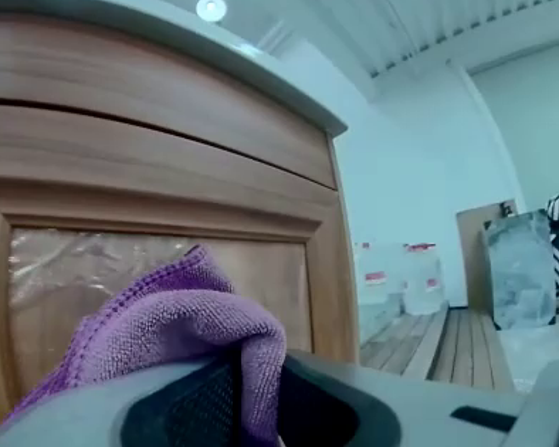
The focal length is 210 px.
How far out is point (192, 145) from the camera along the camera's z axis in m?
0.106

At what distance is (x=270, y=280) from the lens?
0.432 feet

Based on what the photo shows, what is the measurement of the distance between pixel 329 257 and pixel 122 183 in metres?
0.152

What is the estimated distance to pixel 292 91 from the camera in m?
0.175

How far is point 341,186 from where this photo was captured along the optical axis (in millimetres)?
220

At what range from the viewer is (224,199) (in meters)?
0.113

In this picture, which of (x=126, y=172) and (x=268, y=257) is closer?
(x=126, y=172)

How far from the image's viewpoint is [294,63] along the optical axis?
12.145 feet

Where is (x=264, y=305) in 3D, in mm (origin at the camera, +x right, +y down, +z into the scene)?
(-8, 50, 124)

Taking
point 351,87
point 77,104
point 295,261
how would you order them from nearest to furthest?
point 77,104 < point 295,261 < point 351,87

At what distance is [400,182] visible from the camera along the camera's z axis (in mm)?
2348

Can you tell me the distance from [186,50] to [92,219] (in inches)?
4.98

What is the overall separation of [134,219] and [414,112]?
301.9 cm

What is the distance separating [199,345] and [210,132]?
11.3 cm

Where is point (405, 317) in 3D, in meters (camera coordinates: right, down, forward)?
(0.947, 0.669, 1.423)

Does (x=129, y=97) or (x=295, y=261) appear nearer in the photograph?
(x=129, y=97)

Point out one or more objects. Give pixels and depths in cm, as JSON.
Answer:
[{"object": "door panel", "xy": [142, 256], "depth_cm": 8.1}, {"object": "cloth", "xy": [178, 341], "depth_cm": 7.5}]

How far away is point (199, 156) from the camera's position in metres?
0.108
